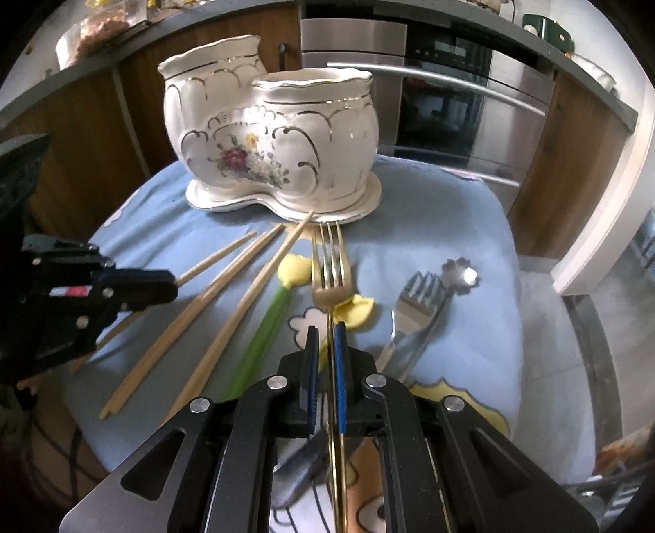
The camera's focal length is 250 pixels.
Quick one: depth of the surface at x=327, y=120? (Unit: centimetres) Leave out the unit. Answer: 12.7
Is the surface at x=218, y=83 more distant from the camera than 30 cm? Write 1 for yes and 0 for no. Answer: 0
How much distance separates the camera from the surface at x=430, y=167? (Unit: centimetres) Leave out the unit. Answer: 25.2
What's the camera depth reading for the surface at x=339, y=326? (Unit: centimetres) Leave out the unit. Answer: 11.7
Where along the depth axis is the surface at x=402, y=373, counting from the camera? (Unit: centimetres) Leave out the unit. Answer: 12.9
